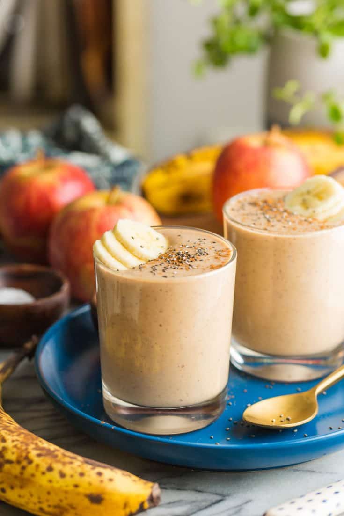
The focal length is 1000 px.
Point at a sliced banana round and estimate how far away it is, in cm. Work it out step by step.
Pixel: (140, 239)
Opposite edges: (114, 226), (164, 251)
Apparent size = sqrt((164 - 114)**2 + (251 - 226)**2) = 56 px
Physical size ~ 2.9 cm
Depth = focal length * physical size / apparent size = 1000 * 2.9 / 56 = 51.8 cm
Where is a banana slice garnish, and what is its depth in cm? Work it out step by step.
Pixel: (129, 245)
Opposite edges: (93, 251), (165, 239)
Apparent size = sqrt((165 - 93)**2 + (251 - 239)**2) = 73 px
Physical size ~ 3.7 cm
Depth = focal length * physical size / apparent size = 1000 * 3.7 / 73 = 50.7 cm
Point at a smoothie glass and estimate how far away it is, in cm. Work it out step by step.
Pixel: (165, 344)
Opposite edges: (155, 432), (179, 228)
Apparent size = sqrt((179 - 155)**2 + (432 - 228)**2) = 205 px
Physical size ~ 10.3 cm
Depth = focal length * physical size / apparent size = 1000 * 10.3 / 205 = 50.2 cm
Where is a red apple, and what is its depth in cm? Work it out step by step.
Pixel: (88, 230)
Opposite edges: (58, 269), (128, 192)
Apparent size = sqrt((128 - 58)**2 + (269 - 192)**2) = 104 px
Physical size ~ 7.1 cm
Depth = focal length * physical size / apparent size = 1000 * 7.1 / 104 = 68.3 cm
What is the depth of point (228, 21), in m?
0.853
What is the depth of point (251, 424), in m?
0.513
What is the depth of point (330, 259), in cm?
54.3
